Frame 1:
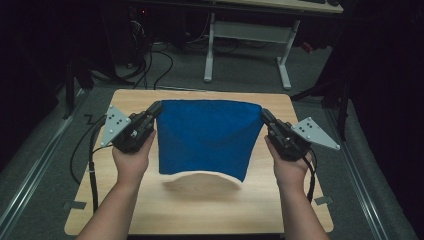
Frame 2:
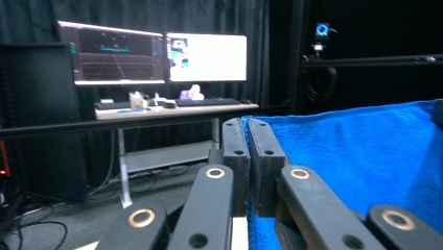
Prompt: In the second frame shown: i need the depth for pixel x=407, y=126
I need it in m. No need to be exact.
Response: It's about 0.2 metres away.

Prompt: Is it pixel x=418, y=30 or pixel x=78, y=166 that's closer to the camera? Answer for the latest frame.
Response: The closer one is pixel x=418, y=30.

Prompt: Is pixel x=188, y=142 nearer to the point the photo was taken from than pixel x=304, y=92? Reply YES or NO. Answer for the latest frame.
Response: NO

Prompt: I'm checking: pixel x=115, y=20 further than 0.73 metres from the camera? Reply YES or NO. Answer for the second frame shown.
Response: YES

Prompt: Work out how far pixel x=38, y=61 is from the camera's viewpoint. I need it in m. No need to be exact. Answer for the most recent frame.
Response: Its depth is about 1.3 metres.

